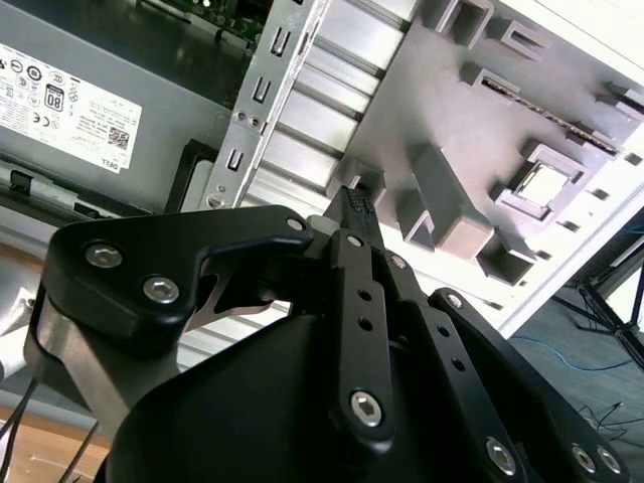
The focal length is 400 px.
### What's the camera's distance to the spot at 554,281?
17.1 inches

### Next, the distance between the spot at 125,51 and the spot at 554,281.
17.7 inches

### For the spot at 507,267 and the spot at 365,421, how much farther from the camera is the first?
13.3 inches

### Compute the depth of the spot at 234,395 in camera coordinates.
2.5 inches

